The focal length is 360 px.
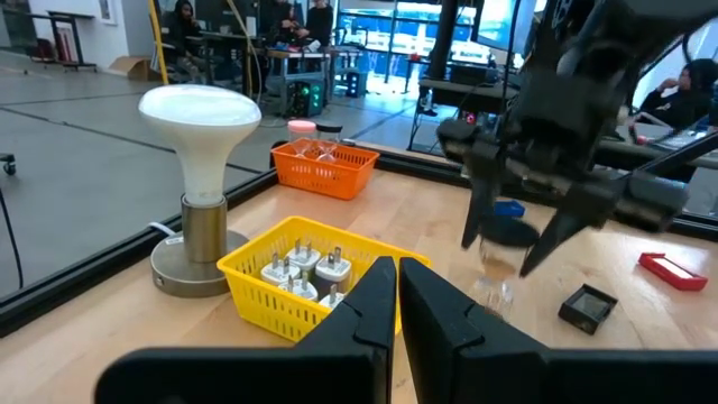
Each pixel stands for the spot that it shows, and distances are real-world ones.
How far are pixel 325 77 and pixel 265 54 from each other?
767mm

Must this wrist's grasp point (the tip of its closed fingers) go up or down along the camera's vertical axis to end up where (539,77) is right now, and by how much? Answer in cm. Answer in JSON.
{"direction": "up", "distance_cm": 10.2}

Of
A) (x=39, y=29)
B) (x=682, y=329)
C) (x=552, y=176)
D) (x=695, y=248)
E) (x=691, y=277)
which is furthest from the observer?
(x=39, y=29)

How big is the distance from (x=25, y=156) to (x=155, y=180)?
1.10m

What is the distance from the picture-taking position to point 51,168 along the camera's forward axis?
2.58 metres

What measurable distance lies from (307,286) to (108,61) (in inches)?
250.85

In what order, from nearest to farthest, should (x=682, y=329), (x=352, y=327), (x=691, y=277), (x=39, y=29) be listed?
(x=352, y=327) < (x=682, y=329) < (x=691, y=277) < (x=39, y=29)

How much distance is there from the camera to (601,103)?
0.22 meters

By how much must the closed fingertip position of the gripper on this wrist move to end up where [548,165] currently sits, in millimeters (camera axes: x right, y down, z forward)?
(130, -49, 162)

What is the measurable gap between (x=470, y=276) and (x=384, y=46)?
4226mm

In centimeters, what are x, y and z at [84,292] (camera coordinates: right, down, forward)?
(-25.0, 7.8, 32.4)

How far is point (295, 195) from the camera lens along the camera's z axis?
0.57 meters

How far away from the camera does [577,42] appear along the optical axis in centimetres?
25.8

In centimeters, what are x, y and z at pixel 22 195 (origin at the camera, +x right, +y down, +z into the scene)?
(-205.6, -6.2, 218.1)

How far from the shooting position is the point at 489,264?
28.9 centimetres

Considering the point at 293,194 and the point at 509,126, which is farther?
the point at 293,194

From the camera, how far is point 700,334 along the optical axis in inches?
14.26

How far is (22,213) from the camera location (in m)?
2.01

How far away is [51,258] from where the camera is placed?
5.483 feet

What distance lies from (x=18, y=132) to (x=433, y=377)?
14.523 ft

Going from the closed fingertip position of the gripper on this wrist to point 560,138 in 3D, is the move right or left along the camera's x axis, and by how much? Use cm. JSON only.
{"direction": "right", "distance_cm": 13.2}

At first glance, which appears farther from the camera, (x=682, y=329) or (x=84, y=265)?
(x=682, y=329)

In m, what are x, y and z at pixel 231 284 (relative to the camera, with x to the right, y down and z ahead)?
(-0.106, 0.064, 0.295)

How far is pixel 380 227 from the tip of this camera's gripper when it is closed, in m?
0.39

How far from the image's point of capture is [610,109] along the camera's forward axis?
22.3 cm

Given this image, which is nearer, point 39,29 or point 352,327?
point 352,327

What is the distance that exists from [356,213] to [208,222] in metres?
0.24
